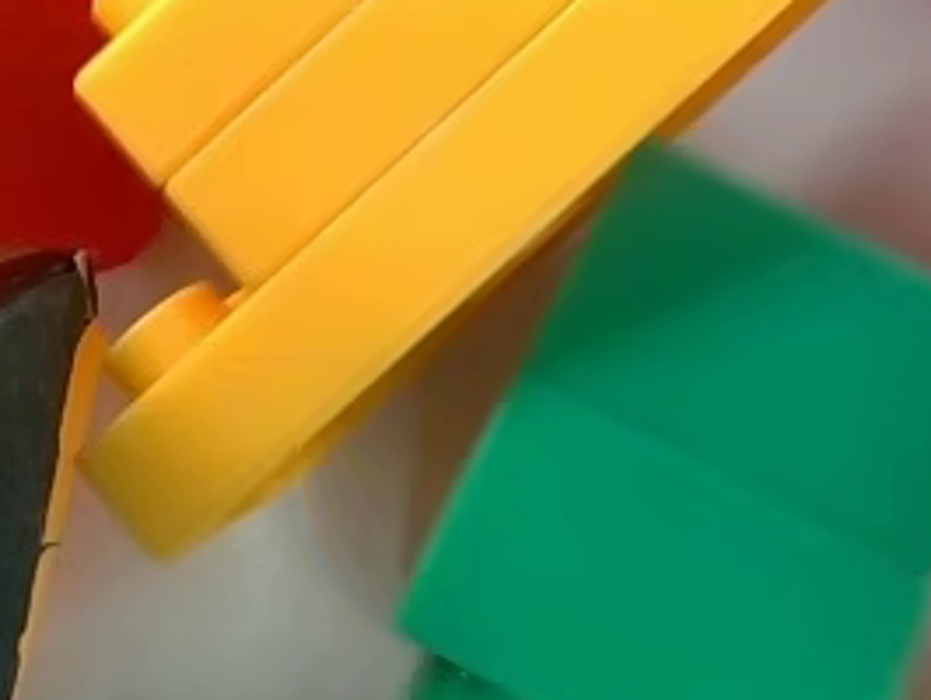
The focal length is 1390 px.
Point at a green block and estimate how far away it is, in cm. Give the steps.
Position in the image: (715, 498)
Opposite edges: (490, 418), (925, 622)
Apparent size = √((925 - 490)² + (622 - 418)²) = 480 px
Actual size ≈ 3.2 cm
Depth = focal length × actual size / apparent size = 1390 × 3.2 / 480 = 9.3 cm
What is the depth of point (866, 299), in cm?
9.7
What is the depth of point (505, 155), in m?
0.094
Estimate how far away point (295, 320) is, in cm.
9.4
